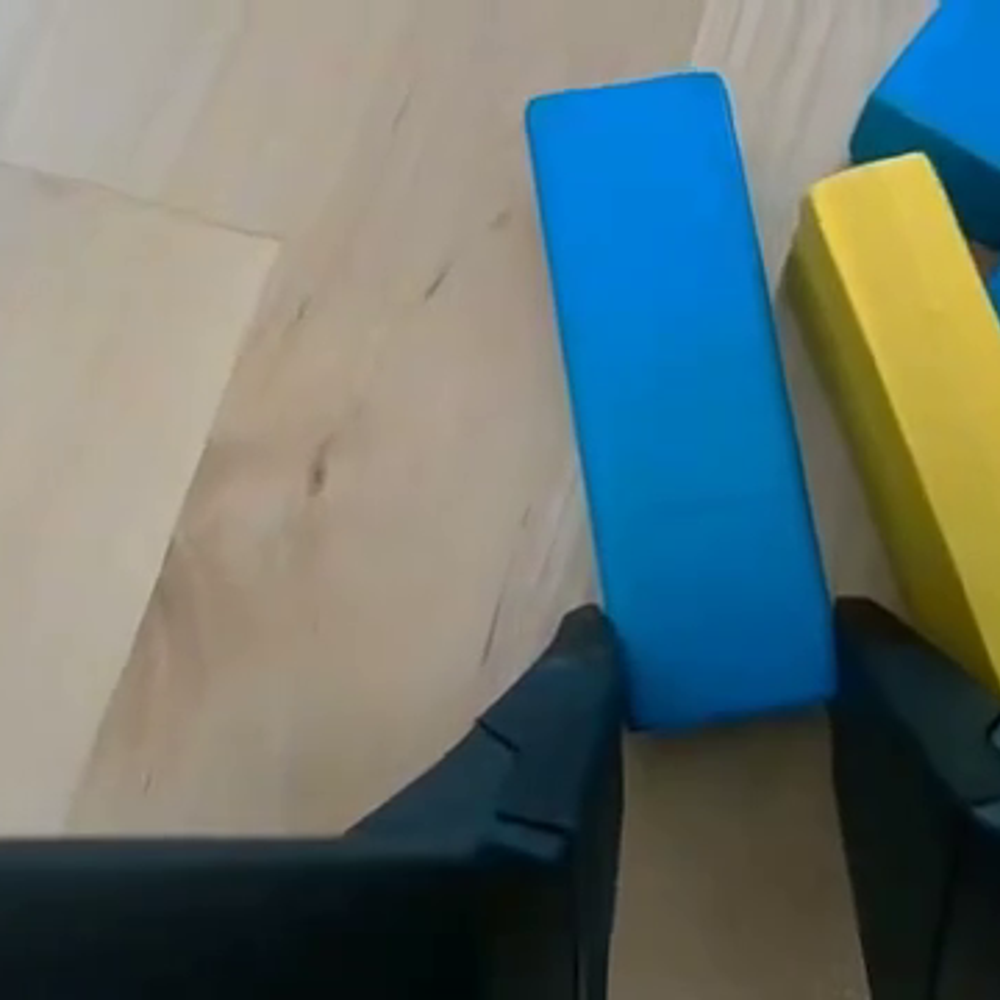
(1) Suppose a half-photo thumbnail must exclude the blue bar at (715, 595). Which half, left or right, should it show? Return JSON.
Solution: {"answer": "left"}
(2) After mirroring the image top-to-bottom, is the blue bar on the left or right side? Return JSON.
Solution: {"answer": "right"}
